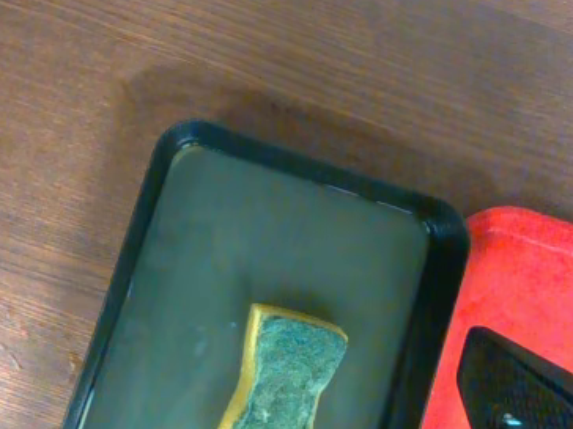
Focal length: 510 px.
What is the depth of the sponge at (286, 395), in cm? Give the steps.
Real span ≈ 4.5 cm
Endpoints: (240, 382), (317, 405)
Apparent span = √((317 - 240)² + (405 - 382)²) = 80 px
Depth = focal length · real span / apparent span = 510 · 4.5 / 80 = 28.7 cm
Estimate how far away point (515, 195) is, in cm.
33.9
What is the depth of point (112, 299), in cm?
30.4
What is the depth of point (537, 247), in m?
0.332
